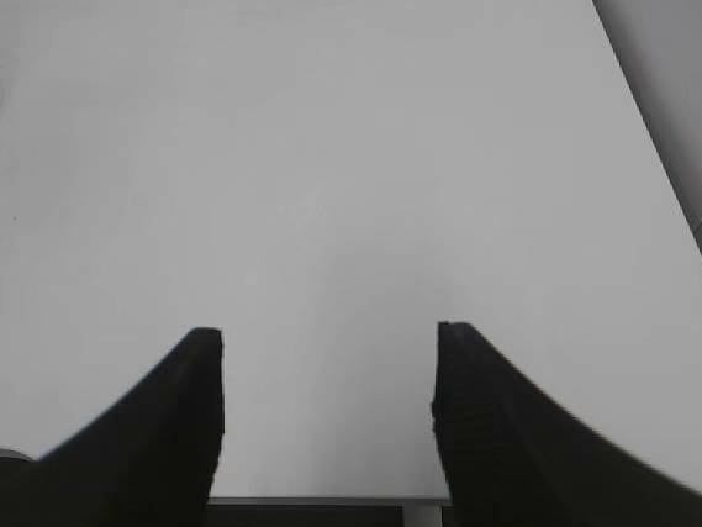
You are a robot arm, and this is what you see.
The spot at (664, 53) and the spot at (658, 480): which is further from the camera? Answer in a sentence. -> I'd go with the spot at (664, 53).
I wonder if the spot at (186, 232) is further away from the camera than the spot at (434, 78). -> No.
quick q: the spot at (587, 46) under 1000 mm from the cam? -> Yes.
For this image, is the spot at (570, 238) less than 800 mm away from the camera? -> Yes.
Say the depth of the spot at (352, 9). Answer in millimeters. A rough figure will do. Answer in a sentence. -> It's about 600 mm away.
